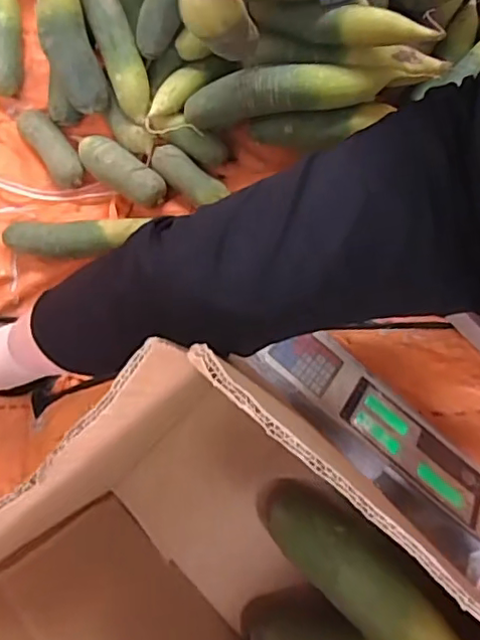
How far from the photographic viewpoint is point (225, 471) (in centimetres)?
66.6

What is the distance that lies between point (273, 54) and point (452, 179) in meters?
0.375

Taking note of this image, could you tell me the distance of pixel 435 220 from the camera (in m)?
0.446

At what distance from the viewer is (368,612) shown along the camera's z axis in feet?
1.738

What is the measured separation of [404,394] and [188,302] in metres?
0.447

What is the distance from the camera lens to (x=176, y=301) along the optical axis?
0.397 m

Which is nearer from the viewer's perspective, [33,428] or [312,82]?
[312,82]

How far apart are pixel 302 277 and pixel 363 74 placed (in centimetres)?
37.0

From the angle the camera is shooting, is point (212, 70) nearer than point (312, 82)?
No

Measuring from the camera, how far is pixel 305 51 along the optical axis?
2.209ft

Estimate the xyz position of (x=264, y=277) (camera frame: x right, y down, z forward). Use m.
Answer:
(0.019, -0.035, 0.407)

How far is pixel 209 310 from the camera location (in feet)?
1.315

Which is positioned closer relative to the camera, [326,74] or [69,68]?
[326,74]

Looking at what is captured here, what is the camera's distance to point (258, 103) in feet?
2.257

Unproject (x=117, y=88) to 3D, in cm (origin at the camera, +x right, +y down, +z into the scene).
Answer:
(-17.0, -32.7, 75.1)

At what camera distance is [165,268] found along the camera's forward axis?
0.399 meters

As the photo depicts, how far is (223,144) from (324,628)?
1.858 ft

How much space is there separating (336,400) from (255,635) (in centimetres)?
23.1

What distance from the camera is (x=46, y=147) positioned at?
790mm

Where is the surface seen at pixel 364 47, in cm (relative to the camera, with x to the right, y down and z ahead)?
(15.6, -33.9, 63.9)

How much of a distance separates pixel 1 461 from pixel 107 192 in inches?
14.39
